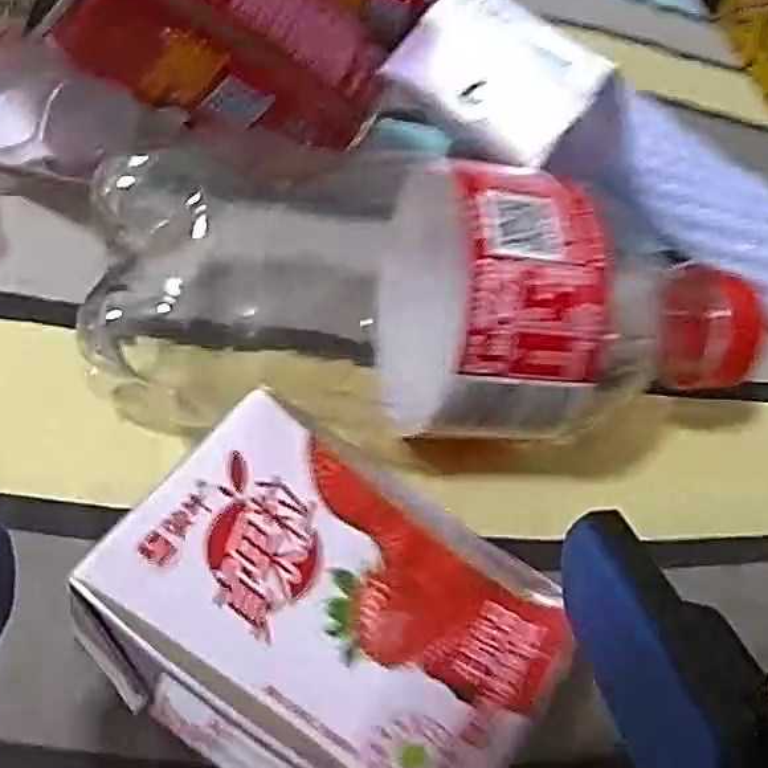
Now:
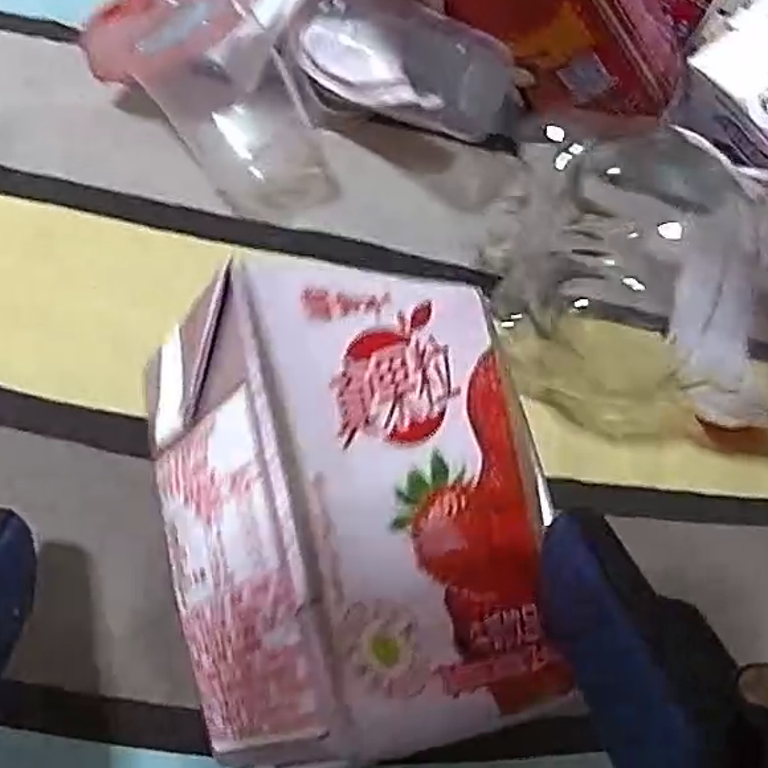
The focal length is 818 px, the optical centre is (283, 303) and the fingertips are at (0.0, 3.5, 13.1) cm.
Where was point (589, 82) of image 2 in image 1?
[242, 107]
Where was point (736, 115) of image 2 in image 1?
[428, 108]
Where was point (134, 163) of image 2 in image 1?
out of view
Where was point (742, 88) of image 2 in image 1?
[437, 80]
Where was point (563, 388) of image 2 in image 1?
[166, 416]
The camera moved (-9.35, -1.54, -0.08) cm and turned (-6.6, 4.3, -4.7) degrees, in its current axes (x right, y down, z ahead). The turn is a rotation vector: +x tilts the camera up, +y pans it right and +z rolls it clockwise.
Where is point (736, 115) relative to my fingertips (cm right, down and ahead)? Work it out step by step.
In image 1: (428, 108)
Lens distortion: too large to triangulate
Depth by eye: about 19.1 cm
Right of the camera: about 12.2 cm
Down from the camera: about -5.1 cm
Offset = (right, down, depth) - fingertips = (12.2, -5.1, 19.1) - (0.0, 3.5, 13.1) = (12.2, -8.6, 6.0) cm
Would the fingertips close on that exact spot? no
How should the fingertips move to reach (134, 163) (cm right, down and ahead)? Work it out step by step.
In image 1: out of view, so can't triangulate
Depth by eye: about 17.4 cm
Right of the camera: about -3.3 cm
Down from the camera: about -3.1 cm
Offset = (right, down, depth) - fingertips = (-3.3, -3.1, 17.4) - (0.0, 3.5, 13.1) = (-3.3, -6.6, 4.3) cm
Would the fingertips close on that exact spot? no
